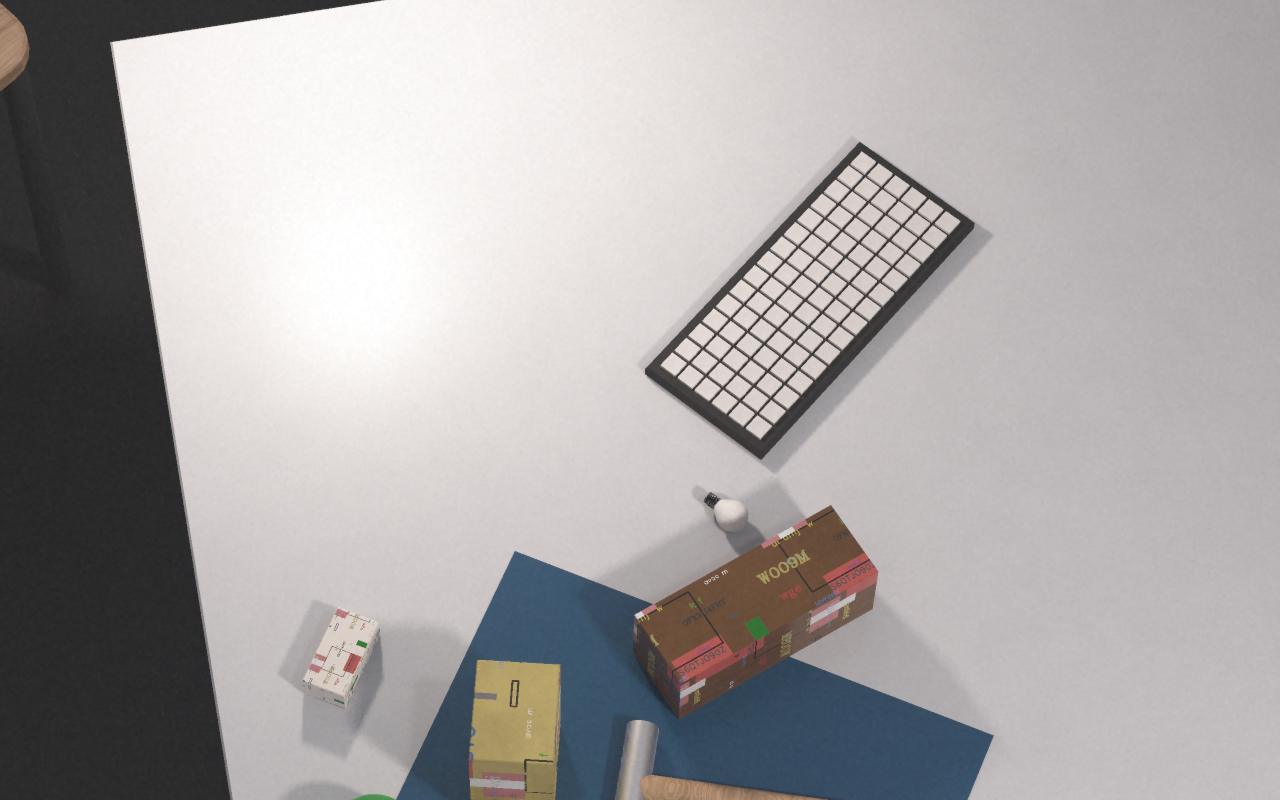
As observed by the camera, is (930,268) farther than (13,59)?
No

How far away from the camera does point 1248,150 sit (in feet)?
12.271

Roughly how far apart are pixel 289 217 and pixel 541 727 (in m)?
0.602

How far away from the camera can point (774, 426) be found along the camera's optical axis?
141.26 inches

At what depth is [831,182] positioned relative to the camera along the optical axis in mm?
3702

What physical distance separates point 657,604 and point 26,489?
108.4 cm

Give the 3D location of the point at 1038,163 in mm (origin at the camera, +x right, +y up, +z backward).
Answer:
(357, 212, -3730)

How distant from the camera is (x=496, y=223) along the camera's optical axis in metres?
3.693

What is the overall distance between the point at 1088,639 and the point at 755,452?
327 millimetres

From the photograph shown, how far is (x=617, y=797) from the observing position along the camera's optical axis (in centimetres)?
342.0

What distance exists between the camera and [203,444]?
11.768 feet

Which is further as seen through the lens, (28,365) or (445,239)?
(28,365)

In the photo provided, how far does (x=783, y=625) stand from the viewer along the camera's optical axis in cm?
343.3

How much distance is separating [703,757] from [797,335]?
1.312 ft

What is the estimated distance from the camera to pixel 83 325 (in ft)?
14.415

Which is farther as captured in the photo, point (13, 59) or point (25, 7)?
point (25, 7)

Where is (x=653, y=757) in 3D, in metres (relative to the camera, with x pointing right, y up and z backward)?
(0.011, -0.295, -3.440)
